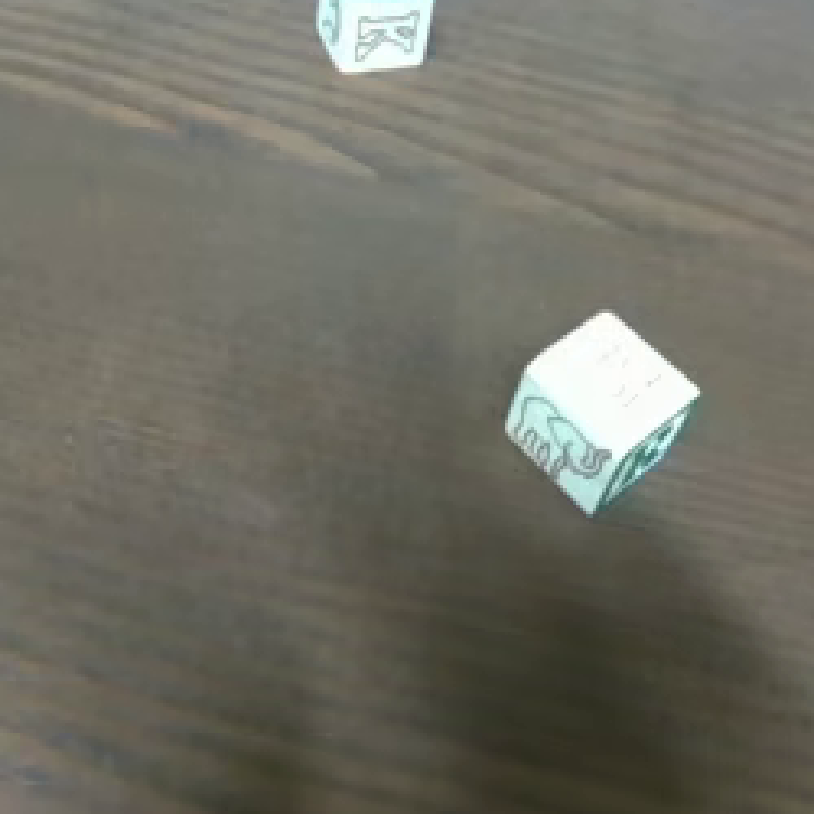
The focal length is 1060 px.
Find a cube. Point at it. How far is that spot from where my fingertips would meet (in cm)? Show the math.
Where the fingertips would meet: at (433, 652), depth ≈ 9.5 cm
Cube: at (600, 408), depth ≈ 23.5 cm
Forward = object depth - fingertip depth = 23.5 - 9.5 = 14.0 cm
Right of the fingertips ≈ 3.6 cm
Down from the fingertips ≈ -0.5 cm
Distance = sqrt(forward^2 + right^2 + down^2) = sqrt(14.0^2 + 3.6^2 + (-0.5)^2) = 14.5 cm
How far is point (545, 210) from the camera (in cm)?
31.7
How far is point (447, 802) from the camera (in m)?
0.204
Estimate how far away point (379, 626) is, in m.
0.225
